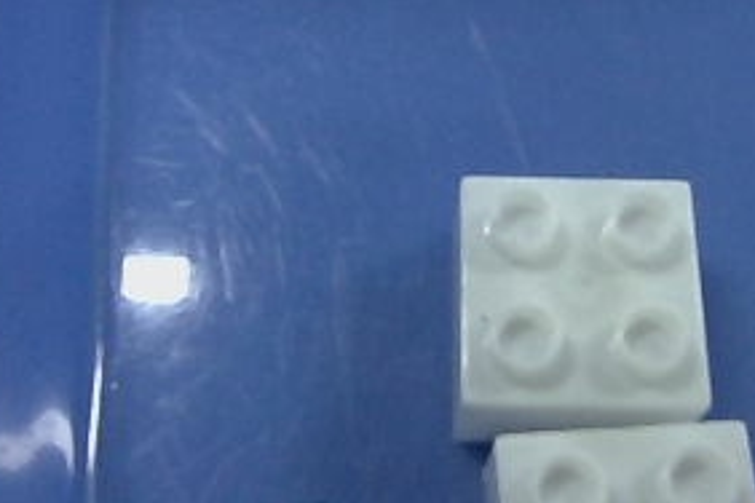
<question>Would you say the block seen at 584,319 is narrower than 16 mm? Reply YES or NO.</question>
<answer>NO</answer>
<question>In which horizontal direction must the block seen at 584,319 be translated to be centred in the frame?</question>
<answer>Left</answer>
